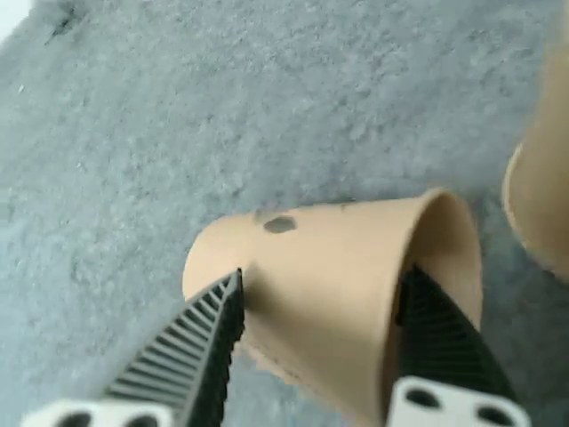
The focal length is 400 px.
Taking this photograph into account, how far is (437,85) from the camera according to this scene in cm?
17.8

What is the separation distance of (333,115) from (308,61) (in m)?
0.037

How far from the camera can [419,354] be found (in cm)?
8.8

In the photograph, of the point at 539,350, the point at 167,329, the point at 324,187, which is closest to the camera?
the point at 167,329

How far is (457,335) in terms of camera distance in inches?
3.69

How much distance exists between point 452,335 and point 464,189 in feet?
0.274

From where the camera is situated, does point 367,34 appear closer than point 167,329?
No

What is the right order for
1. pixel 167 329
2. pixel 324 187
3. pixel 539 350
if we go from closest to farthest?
pixel 167 329, pixel 539 350, pixel 324 187

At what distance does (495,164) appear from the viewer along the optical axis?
15.9 cm

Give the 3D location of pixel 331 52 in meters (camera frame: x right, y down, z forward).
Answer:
(0.029, -0.081, 0.210)

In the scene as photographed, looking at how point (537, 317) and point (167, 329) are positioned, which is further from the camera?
point (537, 317)

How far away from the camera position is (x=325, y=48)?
212mm

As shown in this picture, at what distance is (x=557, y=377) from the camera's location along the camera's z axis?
0.425ft

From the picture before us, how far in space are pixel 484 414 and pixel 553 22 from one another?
0.169m

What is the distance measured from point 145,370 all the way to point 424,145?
0.139 metres

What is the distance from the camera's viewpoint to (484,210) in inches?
6.16

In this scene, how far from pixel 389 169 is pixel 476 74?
0.175 feet

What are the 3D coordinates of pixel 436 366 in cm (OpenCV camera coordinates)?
(3.4, 3.3, 8.4)

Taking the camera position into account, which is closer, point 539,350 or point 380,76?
point 539,350

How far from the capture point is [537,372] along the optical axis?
132 mm

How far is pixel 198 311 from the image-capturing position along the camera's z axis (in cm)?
10.3

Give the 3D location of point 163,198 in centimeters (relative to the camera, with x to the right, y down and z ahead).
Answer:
(-6.4, -0.6, 23.3)

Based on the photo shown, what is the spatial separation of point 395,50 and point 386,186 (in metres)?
0.069
